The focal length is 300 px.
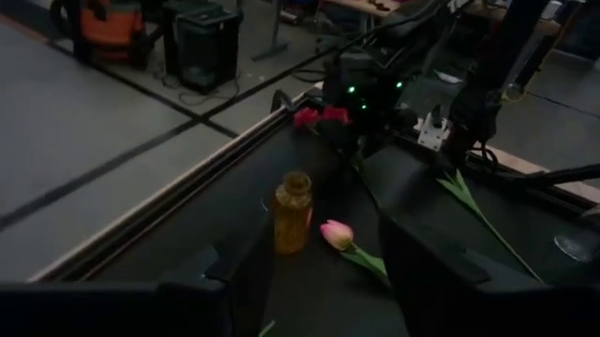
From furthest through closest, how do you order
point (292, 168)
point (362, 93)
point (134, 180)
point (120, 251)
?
point (134, 180), point (292, 168), point (362, 93), point (120, 251)

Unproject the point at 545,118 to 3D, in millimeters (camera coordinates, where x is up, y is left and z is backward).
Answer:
(648, -2943, -3629)

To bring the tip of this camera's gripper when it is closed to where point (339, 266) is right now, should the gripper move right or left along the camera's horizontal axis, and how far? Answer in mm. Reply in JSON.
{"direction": "right", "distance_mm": 44}

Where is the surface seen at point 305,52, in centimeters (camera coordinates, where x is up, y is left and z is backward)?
(148.5, -4.0, -377.4)

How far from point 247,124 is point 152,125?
651mm

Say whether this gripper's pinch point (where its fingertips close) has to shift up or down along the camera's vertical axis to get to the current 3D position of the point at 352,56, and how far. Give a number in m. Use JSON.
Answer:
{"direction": "up", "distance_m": 0.186}

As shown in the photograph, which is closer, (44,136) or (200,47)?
(44,136)

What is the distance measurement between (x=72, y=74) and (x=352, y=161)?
2687 mm

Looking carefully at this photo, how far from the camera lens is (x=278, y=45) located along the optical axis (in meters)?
3.700

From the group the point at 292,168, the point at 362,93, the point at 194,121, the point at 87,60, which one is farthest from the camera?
the point at 87,60

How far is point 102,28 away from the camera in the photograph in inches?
92.86

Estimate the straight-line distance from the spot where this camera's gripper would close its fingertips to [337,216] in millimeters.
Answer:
402

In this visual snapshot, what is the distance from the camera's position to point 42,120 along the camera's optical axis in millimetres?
1891

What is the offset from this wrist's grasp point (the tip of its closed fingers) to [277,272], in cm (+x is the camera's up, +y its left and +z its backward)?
(-11.6, 4.3, -29.6)

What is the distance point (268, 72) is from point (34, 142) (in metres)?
2.019

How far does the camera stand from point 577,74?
4992 millimetres

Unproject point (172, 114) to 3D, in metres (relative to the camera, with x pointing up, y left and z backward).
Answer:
(0.417, 0.939, -2.203)

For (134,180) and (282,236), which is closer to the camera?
(282,236)

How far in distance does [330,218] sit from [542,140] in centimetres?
360.8

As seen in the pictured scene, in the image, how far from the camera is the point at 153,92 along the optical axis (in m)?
2.383

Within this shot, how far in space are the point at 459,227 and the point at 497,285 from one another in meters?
0.547

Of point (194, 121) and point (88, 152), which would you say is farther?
point (194, 121)

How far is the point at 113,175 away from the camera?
1656 mm

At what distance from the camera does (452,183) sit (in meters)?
0.623

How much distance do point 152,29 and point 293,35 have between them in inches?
81.71

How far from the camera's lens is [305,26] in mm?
4786

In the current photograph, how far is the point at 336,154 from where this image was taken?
2.100 feet
